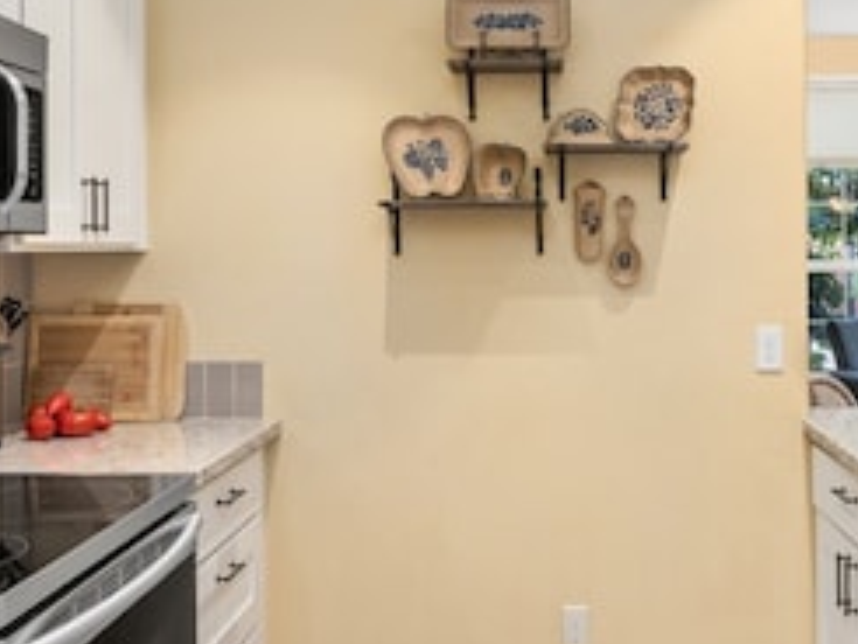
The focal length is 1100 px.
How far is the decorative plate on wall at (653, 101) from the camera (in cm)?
285.7
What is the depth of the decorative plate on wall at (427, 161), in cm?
287.7
